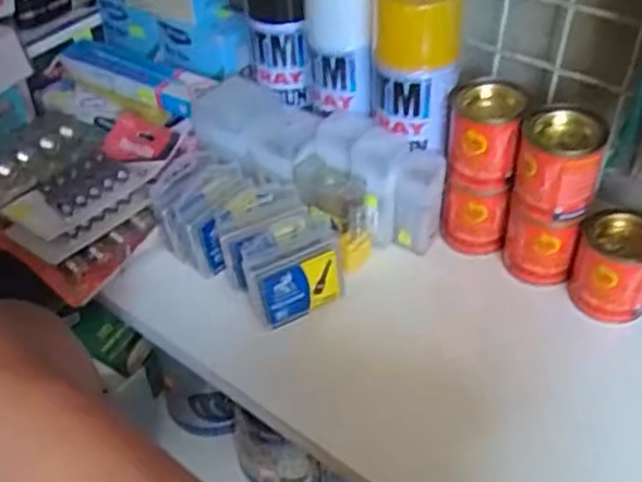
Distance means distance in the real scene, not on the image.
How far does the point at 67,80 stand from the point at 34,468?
572 mm

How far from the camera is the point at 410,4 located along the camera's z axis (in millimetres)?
509

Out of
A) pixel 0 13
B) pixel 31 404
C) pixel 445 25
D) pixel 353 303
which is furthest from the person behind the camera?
pixel 0 13

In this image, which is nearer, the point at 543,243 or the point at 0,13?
the point at 543,243

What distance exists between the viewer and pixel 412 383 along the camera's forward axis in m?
0.58

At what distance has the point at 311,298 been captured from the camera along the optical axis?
559 mm

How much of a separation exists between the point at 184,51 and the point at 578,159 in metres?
0.39

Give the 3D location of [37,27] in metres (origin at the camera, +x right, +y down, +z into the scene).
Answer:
(-0.295, -0.221, 0.745)

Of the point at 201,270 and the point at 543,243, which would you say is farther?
the point at 201,270

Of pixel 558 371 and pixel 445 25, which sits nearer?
pixel 445 25

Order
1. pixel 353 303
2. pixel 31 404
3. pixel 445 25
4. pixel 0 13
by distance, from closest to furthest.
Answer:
1. pixel 31 404
2. pixel 445 25
3. pixel 353 303
4. pixel 0 13

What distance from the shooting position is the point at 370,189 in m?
0.57

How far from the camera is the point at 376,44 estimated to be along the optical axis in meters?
0.56

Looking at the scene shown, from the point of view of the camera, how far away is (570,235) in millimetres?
542

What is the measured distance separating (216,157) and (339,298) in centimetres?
15.8

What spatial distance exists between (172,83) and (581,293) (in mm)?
396

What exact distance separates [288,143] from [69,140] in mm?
217

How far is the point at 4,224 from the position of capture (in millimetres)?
604

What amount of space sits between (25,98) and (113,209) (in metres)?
0.20

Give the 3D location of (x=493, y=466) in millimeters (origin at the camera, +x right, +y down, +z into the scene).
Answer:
(134, 175, 583)

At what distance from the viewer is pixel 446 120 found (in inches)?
22.02

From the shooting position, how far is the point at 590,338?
0.58 meters

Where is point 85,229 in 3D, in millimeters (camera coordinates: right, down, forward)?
(-188, -9, 577)
